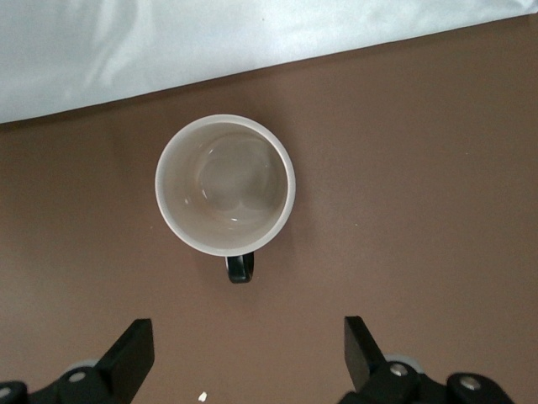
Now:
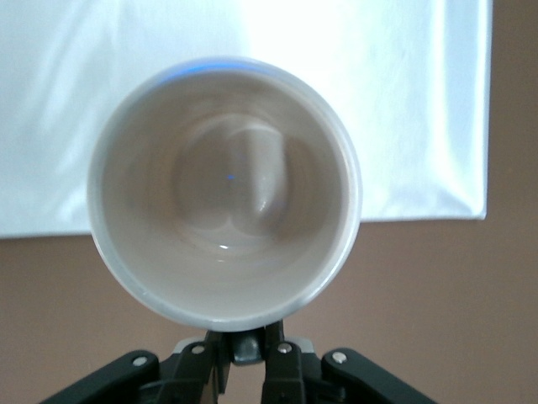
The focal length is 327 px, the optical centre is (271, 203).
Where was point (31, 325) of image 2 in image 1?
[98, 189]
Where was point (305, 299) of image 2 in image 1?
moved
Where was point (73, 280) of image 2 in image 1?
[124, 143]
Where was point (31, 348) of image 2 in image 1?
[102, 210]
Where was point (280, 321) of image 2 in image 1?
on the gripper
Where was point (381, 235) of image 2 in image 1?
[414, 52]
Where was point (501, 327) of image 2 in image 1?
out of view
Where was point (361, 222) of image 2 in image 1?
[391, 42]
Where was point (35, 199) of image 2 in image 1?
[79, 71]
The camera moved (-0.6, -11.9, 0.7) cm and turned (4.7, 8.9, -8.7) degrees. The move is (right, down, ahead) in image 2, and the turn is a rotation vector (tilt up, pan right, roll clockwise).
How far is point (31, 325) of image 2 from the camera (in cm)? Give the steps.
Same point in image 1: (98, 189)
Lens distortion: small
Corrected for the turn = (98, 189) rotated by (-4.7, -8.9, 8.7) degrees = (30, 183)
Disparity in y = 183 - 325 = -142 px
Pixels from centre = 183 - 203 = -20 px
Depth = (focal length * move down - pixels from centre * move ahead) / disparity = (327 * (-11.9) - (-20) * 0.7) / (-142) = (-3891.3 - (-14)) / (-142) = -3877.3 / (-142) = 27.3 cm
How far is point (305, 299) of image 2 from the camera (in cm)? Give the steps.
Same point in image 1: it moved, so can't triangulate
Depth ≈ 11.9 cm
